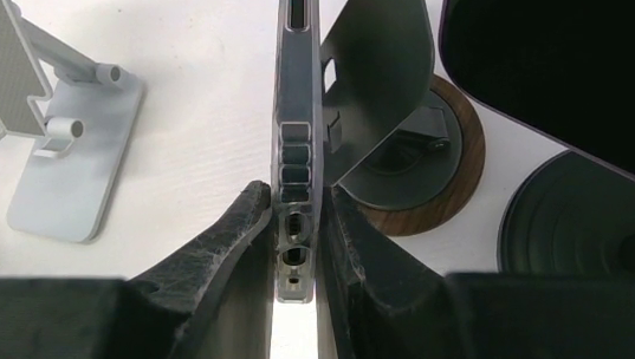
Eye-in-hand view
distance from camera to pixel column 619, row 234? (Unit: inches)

Looks like 9.0 in.

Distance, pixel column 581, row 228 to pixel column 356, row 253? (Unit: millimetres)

About 179 mm, straight-line.

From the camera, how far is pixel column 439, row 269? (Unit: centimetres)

Pixel column 439, row 269 sits about 25.7 cm away.

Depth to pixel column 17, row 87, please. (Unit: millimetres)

Approximately 253 mm.

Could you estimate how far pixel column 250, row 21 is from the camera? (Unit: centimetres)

The camera is 32.1 cm from pixel column 250, row 21.

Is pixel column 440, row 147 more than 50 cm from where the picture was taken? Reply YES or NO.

NO.

